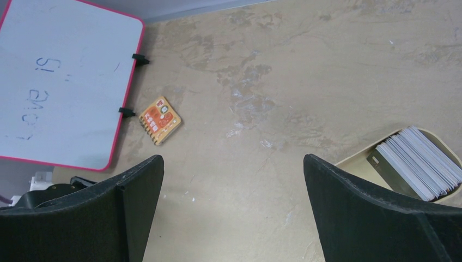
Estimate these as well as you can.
1. Which sideways direction, as seen in the image, moves the gripper toward the credit cards at (419, 164)?
right
2. Quick check: if the gripper pushes 0.07m straight ahead, do the fingertips stop short of the tan tray at (354, 160)?
yes
3. Does the gripper undershoot the credit cards at (419, 164) with its fingertips when it advances 0.042m in its pointing direction?
yes
4. What's the sideways direction that gets the gripper clear of the tan tray at (354, 160)?
left
